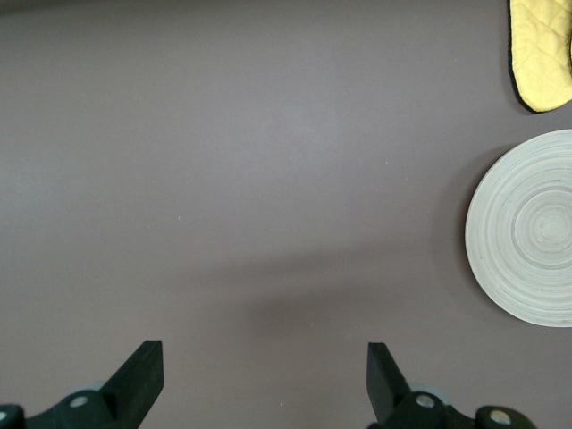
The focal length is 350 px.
Report the depth value at the round beige plate seen at (527, 228).
=> 53.2cm.
Where along the depth axis is the surface at (265, 298), counting from the camera?
=> 57.1cm.
please estimate depth for the surface at (90, 49)
=> 54.6cm.
